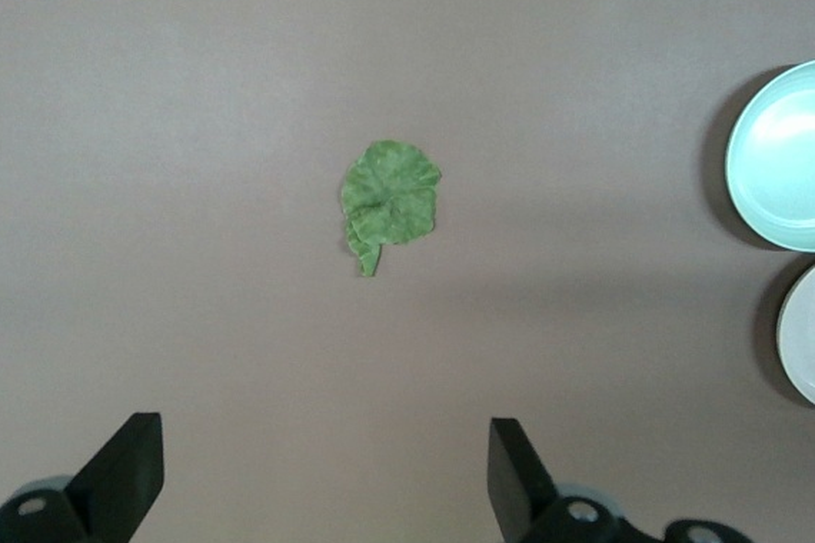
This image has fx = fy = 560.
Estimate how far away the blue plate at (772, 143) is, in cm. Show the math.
Actual size ≈ 16.3 cm
Edges: (770, 83), (770, 240)
Size in pixels = 240 - 83 = 157 px
Distance = focal length * actual size / size in pixels = 560 * 16.3 / 157 = 58.1 cm
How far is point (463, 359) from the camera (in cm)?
63.2
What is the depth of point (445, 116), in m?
0.593
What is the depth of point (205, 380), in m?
0.646
